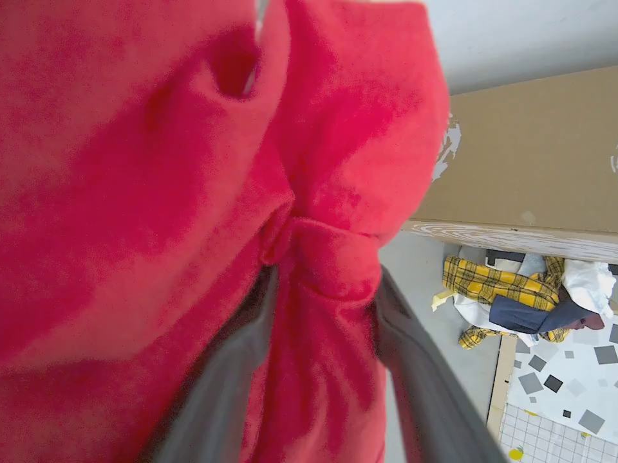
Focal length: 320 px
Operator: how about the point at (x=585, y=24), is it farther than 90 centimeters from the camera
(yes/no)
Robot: no
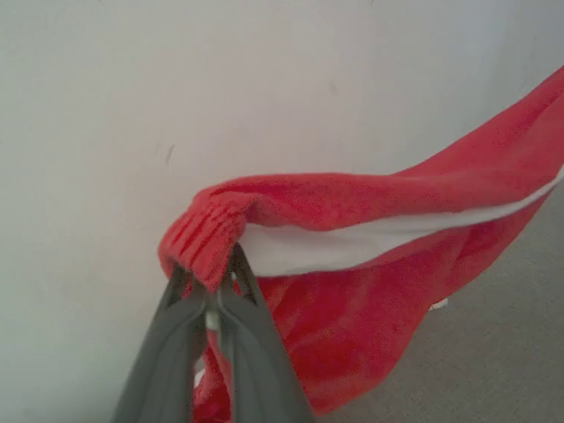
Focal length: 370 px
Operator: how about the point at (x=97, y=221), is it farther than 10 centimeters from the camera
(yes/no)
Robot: yes
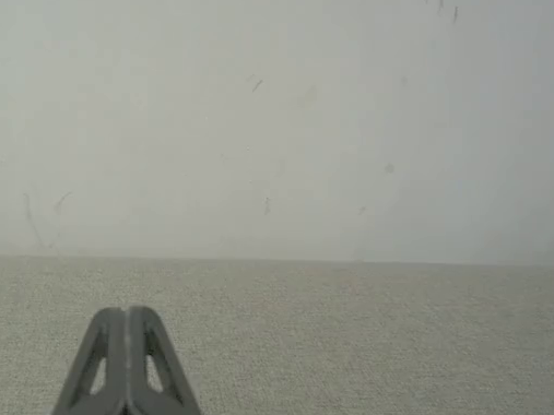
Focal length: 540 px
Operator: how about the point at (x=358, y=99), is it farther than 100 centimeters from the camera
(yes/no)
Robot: no
